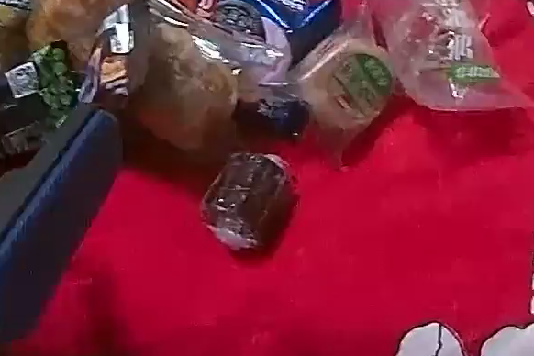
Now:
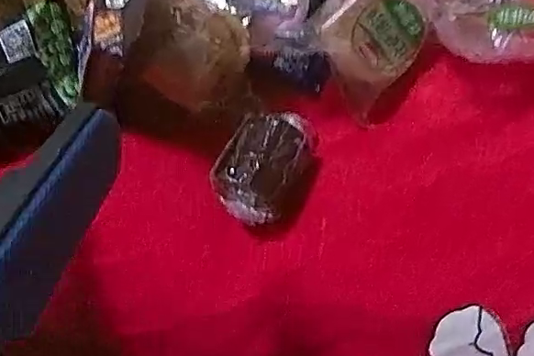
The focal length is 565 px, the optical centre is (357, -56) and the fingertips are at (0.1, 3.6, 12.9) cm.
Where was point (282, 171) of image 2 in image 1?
[265, 204]
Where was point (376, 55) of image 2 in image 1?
[349, 105]
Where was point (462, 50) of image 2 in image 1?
[425, 101]
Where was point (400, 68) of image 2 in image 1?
[370, 116]
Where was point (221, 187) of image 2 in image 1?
[210, 215]
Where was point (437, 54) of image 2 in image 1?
[403, 105]
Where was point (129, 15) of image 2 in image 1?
[134, 61]
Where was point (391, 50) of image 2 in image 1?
[362, 100]
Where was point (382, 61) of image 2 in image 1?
[354, 110]
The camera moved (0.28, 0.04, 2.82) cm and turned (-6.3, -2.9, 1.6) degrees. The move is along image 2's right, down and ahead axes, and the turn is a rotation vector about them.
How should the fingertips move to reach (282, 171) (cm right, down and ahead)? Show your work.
In image 1: (265, 204)
Lens distortion: too large to triangulate
Estimated depth ≈ 16.8 cm
Right of the camera ≈ -2.4 cm
Down from the camera ≈ 7.2 cm
From the fingertips = (right, down, depth) − fingertips = (-2.4, 7.2, 16.8) − (0.1, 3.6, 12.9) = (-2.5, 3.6, 3.9) cm
Between the fingers? no
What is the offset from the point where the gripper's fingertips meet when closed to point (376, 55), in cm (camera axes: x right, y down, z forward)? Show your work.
In image 1: (349, 105)
Lens distortion: too large to triangulate
Estimated depth ≈ 18.6 cm
Right of the camera = (x − centre x) × depth ÷ focal length = (376 − 357) × 18.6 ÷ 565 = 0.6 cm
Down from the camera = (y − centre y) × depth ÷ focal length = (55 − (-56)) × 18.6 ÷ 565 = 3.7 cm
From the fingertips = (right, down, depth) − fingertips = (0.6, 3.7, 18.6) − (0.1, 3.6, 12.9) = (0.5, 0.1, 5.7) cm
Between the fingers? no
